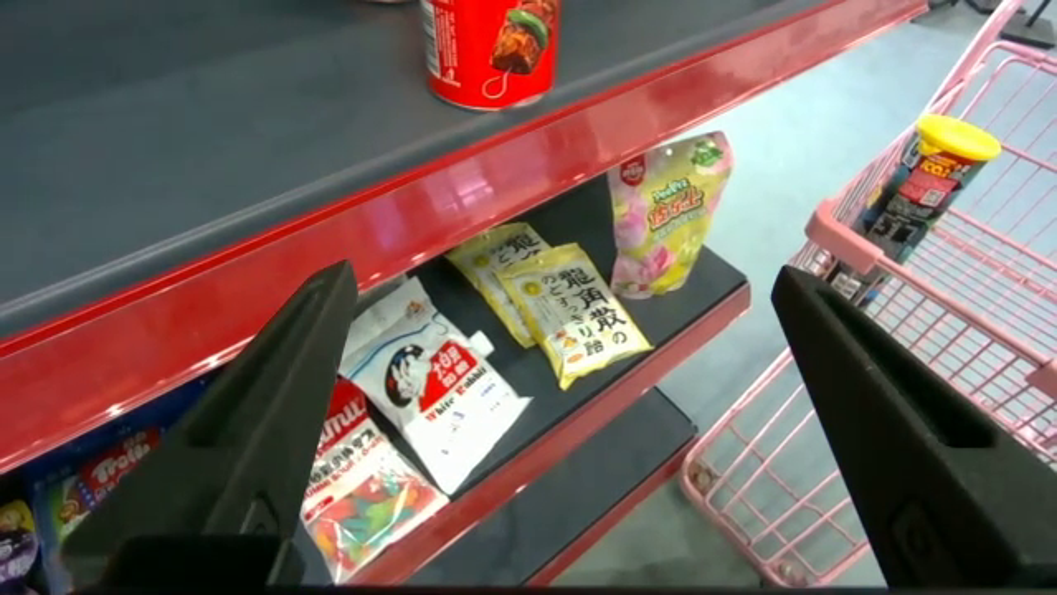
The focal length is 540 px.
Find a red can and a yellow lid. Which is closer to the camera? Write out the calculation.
Red can: at (489, 35), depth ≈ 23.8 cm
Yellow lid: at (952, 134), depth ≈ 49.6 cm
Comparison: 23.8 < 49.6
Closer to the camera: red can
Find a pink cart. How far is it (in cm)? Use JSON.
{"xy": [780, 488], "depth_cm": 109.2}
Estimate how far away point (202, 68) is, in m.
0.29
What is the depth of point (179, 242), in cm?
20.2
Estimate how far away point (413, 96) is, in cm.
27.3
